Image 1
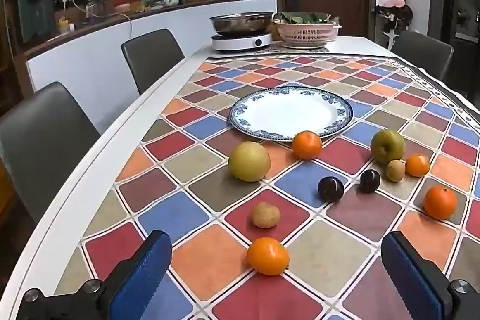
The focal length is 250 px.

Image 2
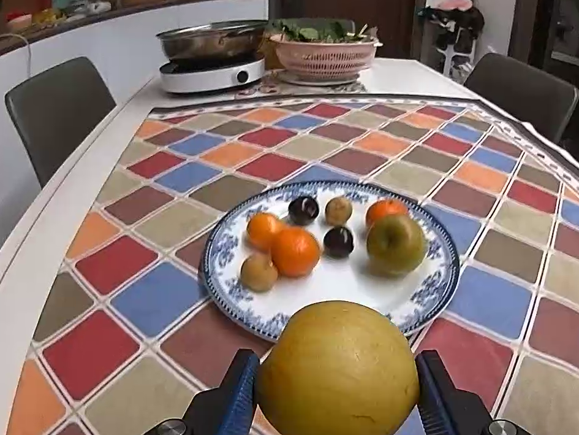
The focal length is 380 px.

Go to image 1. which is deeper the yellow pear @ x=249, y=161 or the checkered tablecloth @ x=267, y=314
the yellow pear
